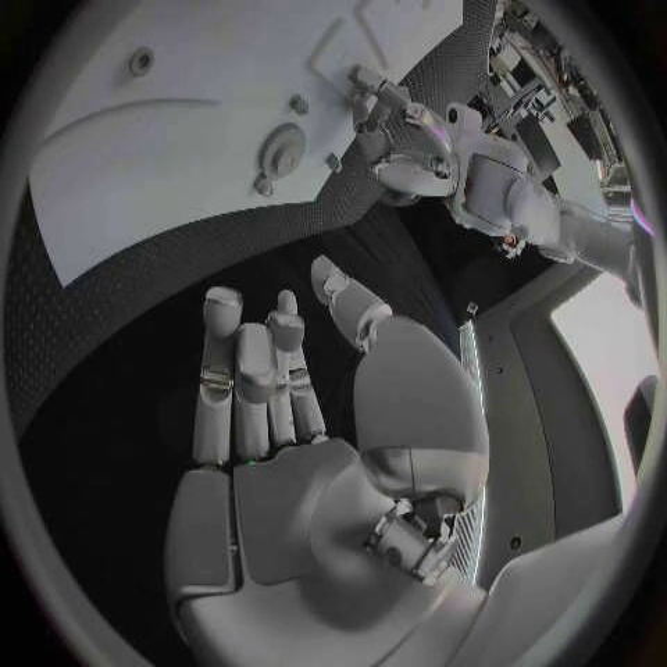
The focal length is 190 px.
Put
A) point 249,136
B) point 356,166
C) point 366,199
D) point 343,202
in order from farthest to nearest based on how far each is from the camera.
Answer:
point 366,199 → point 343,202 → point 356,166 → point 249,136

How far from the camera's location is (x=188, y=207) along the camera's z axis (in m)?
0.147

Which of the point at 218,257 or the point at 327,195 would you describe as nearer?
the point at 218,257

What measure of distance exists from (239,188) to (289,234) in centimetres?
23.4

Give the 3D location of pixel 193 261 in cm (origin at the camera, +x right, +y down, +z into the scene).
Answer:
(-19.3, -8.1, 22.1)

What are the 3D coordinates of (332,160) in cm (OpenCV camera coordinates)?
(0.7, -22.3, 25.5)

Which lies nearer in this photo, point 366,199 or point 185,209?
point 185,209

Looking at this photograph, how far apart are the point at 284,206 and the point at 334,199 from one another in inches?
7.24

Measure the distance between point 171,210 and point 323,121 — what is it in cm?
19.8

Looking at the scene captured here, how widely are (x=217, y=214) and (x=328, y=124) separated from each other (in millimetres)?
174

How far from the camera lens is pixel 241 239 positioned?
11.08 inches

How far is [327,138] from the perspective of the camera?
216mm

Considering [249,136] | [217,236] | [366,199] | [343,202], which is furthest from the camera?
[366,199]

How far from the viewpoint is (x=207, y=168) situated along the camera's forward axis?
0.431ft

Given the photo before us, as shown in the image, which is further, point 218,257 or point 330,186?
point 330,186

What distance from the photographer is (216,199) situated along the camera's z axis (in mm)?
170

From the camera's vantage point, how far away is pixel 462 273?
2.628 m

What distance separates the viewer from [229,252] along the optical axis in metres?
0.281

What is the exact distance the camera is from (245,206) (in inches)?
8.62

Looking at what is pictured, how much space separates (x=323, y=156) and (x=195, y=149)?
0.663ft

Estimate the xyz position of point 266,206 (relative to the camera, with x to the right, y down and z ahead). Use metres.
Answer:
(-0.098, -0.160, 0.261)

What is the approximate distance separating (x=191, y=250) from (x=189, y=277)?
5.1 centimetres

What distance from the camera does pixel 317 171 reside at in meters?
0.275
